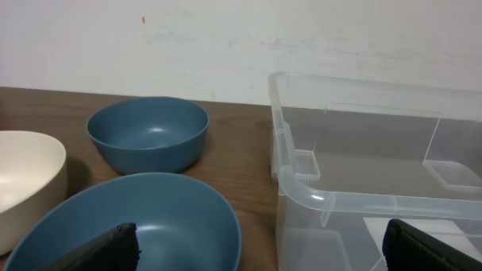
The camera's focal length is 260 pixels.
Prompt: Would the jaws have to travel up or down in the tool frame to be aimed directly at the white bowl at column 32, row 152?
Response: down

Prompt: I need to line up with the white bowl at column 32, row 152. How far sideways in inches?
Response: left: 11.2

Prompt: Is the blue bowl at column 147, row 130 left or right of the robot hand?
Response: left

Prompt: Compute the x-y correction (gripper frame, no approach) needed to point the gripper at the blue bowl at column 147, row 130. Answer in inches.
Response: left: 7.3 / down: 4.0

